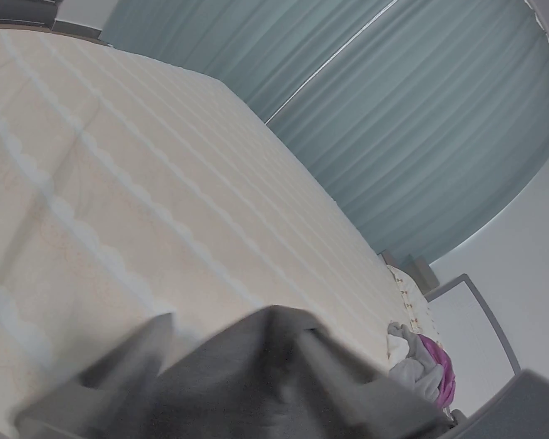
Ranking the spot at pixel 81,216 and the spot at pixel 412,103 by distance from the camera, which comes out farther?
spot at pixel 412,103
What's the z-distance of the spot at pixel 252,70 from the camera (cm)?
119.2
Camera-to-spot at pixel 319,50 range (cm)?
110.1
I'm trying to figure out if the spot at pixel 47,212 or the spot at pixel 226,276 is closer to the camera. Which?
spot at pixel 47,212
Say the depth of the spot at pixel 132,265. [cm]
14.0
